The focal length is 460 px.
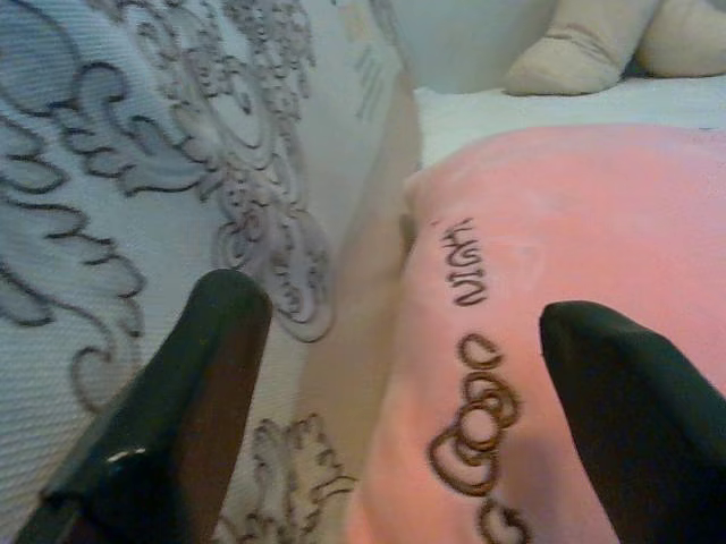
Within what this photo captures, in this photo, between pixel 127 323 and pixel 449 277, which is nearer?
pixel 127 323

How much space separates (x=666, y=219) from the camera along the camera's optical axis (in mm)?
190

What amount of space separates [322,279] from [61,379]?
0.184 m

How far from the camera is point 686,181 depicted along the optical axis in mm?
219

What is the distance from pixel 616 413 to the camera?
0.076 m

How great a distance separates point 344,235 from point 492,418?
227mm

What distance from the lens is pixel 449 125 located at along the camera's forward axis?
877 mm

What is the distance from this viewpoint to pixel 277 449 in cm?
18.0

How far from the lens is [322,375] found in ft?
0.771

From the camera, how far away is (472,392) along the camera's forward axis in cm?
14.3

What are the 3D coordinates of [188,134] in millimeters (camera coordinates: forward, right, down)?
(174, -67, -52)

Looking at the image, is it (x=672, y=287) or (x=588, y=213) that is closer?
(x=672, y=287)

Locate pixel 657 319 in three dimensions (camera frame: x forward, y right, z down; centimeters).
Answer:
(14.3, 9.0, 1.5)

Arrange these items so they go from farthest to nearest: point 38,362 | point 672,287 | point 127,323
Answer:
point 672,287 → point 127,323 → point 38,362

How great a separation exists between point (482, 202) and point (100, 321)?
6.86 inches

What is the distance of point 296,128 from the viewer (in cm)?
29.8

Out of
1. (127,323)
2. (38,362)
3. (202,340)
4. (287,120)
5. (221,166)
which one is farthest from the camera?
(287,120)

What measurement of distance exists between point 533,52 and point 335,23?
2.314ft

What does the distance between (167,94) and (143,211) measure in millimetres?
52

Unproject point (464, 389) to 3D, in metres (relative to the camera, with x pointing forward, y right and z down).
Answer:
(0.144, 0.031, 0.037)

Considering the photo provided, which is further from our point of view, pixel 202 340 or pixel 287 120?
pixel 287 120

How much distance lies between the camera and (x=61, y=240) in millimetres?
111

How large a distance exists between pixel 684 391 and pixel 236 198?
6.86 inches
